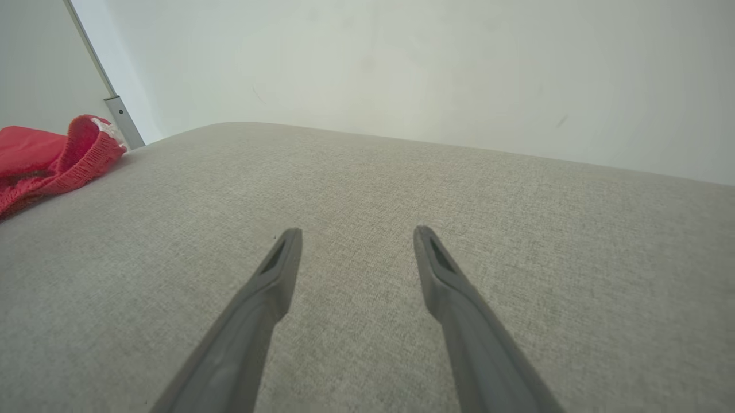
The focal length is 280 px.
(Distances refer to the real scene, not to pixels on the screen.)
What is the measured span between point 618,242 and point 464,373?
0.434ft

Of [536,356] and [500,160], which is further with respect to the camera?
[500,160]

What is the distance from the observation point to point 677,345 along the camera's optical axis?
96mm

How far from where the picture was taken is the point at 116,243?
0.592 ft

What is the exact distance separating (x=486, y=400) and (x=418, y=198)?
0.146 metres

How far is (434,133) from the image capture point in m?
0.460

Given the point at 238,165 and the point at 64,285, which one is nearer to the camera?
the point at 64,285

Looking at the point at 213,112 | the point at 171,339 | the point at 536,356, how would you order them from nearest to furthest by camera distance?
the point at 536,356 → the point at 171,339 → the point at 213,112

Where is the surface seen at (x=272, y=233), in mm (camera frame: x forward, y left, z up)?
(170, 58, -3)

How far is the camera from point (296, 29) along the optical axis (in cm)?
49.4

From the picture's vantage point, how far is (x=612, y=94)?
322 mm

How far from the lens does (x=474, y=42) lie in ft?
1.216

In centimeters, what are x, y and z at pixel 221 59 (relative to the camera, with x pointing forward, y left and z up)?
(61.8, 32.5, 37.7)

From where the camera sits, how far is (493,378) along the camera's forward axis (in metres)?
0.061

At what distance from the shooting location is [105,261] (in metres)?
0.167

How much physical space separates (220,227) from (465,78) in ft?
1.252

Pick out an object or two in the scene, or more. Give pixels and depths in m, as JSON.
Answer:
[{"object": "pale wall", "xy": [402, 69], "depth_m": 0.436}, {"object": "garment", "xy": [51, 158], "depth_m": 0.287}]

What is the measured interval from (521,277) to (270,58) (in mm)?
615
